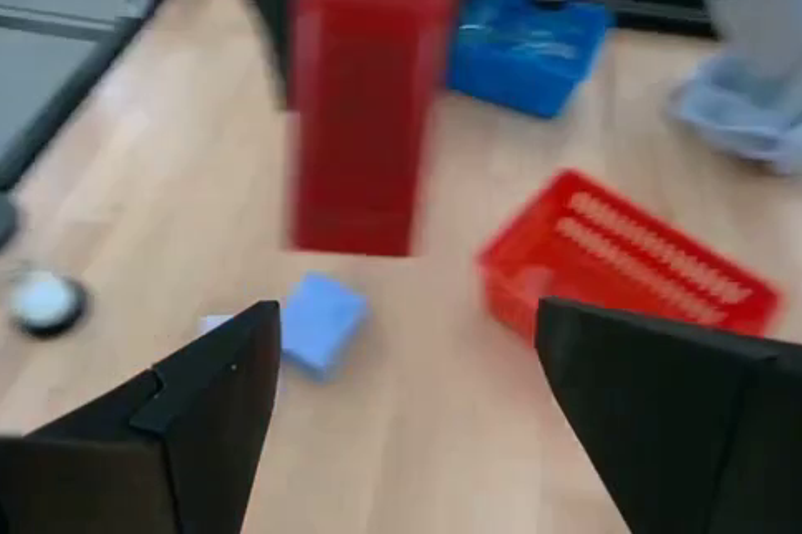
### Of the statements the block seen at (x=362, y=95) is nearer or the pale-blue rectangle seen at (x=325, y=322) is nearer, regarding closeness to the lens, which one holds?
The block is nearer.

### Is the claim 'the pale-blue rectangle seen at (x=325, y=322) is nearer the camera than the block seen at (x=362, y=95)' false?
Yes.

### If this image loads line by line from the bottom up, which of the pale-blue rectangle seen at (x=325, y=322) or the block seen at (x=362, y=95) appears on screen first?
The pale-blue rectangle.

